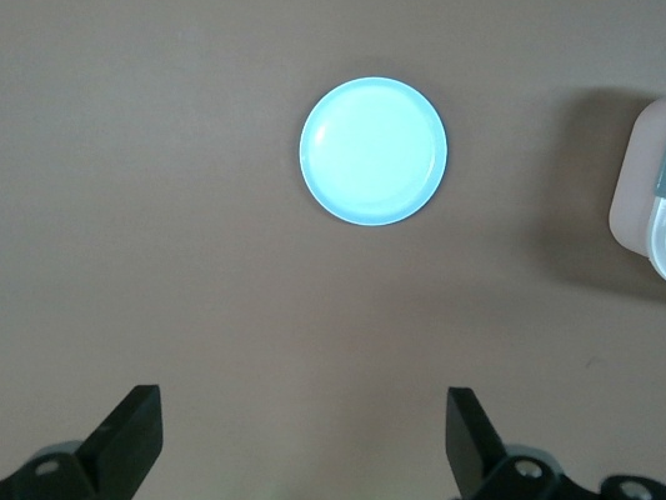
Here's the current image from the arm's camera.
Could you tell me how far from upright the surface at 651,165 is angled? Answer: about 15°
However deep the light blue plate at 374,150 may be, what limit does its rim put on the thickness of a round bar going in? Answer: about 16.9 centimetres
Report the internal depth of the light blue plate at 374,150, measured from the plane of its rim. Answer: about 1.0 centimetres
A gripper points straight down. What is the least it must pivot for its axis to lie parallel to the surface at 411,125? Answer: about 83°
